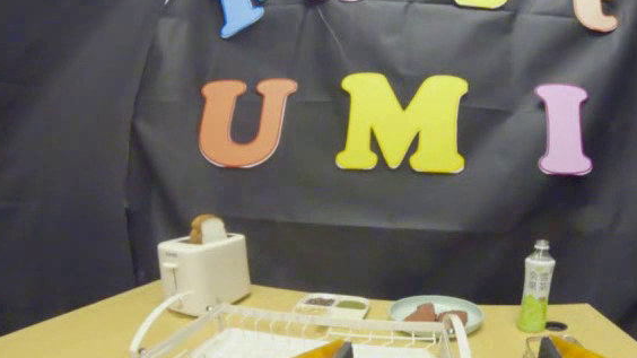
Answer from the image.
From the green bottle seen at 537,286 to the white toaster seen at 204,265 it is sixty-five centimetres.
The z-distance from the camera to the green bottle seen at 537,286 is fifty-six centimetres.
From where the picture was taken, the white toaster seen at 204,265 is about sixty-eight centimetres away.
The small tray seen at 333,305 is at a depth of seventy-six centimetres.
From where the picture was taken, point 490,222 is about eighty-six centimetres away.
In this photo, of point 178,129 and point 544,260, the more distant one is point 178,129.
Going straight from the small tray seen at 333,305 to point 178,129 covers seventy-six centimetres.
